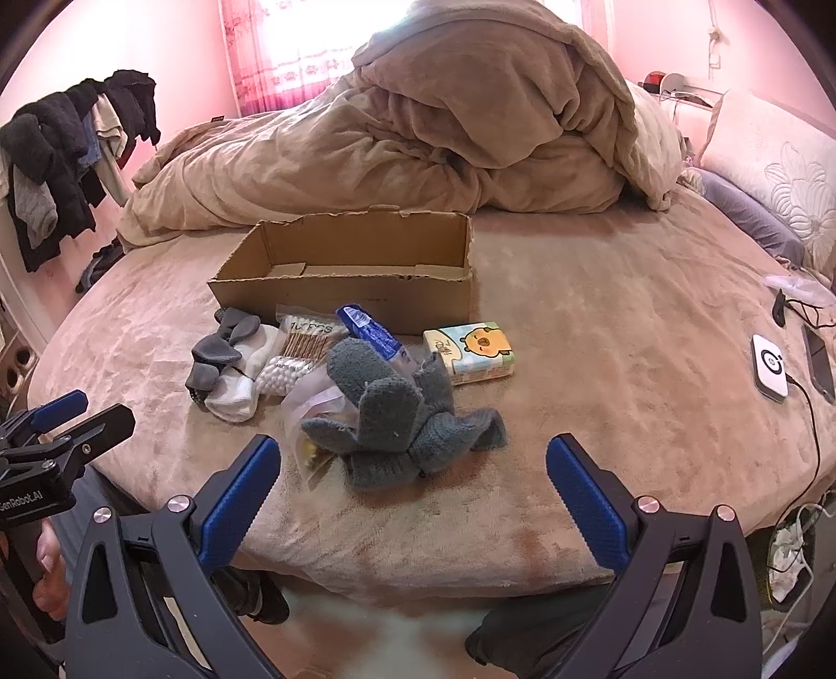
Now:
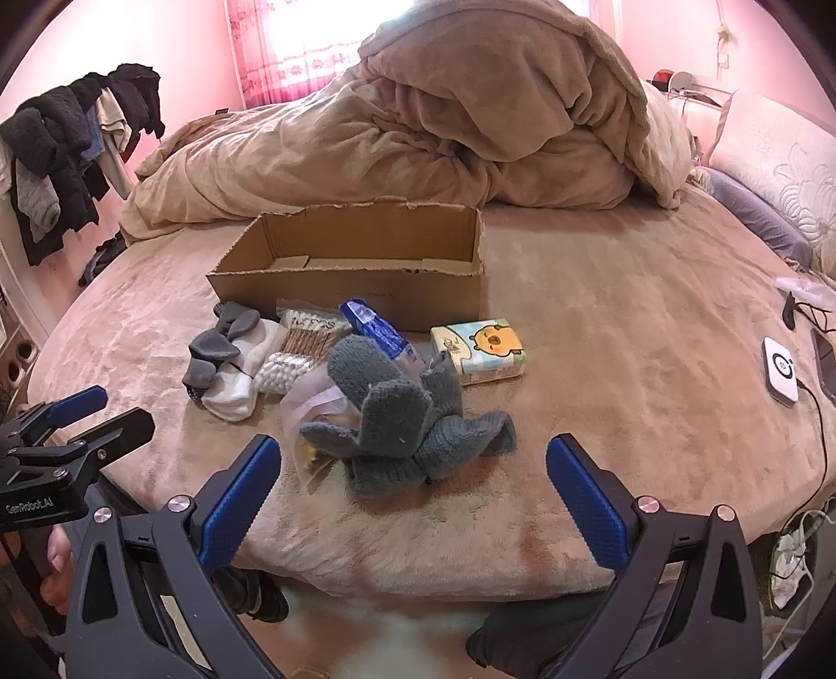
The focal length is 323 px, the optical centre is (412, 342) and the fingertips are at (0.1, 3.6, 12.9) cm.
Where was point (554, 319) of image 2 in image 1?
[543, 321]
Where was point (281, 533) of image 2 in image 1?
[283, 528]
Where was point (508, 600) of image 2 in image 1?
[505, 595]
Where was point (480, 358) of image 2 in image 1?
[471, 358]
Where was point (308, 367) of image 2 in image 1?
[307, 369]
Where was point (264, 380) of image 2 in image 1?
[265, 382]
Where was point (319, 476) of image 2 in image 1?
[319, 473]
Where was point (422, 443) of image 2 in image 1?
[415, 438]
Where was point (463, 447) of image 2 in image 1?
[454, 441]
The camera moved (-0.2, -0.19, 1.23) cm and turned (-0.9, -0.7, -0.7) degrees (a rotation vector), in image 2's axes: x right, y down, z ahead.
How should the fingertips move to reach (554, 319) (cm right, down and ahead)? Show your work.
Same point in image 1: (543, 321)
Lens distortion: small
With the camera's turn undone = (543, 321) rotated by (0.9, 0.7, 0.7) degrees = (548, 317)
Parallax in x = 548 − 554 = -6 px, too small to triangulate
Depth ≈ 27.7 cm
Right of the camera ≈ 13.0 cm
Down from the camera ≈ -2.2 cm
From the fingertips = (right, down, depth) − fingertips = (13.0, -2.2, 27.7) − (0.1, 3.6, 12.9) = (12.9, -5.8, 14.8) cm
Between the fingers? no
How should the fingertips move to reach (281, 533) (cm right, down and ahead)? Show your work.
Same point in image 1: (283, 528)
Lens distortion: too large to triangulate
Depth ≈ 18.0 cm
Right of the camera ≈ -9.0 cm
Down from the camera ≈ 13.1 cm
From the fingertips = (right, down, depth) − fingertips = (-9.0, 13.1, 18.0) − (0.1, 3.6, 12.9) = (-9.1, 9.5, 5.1) cm
Between the fingers? no
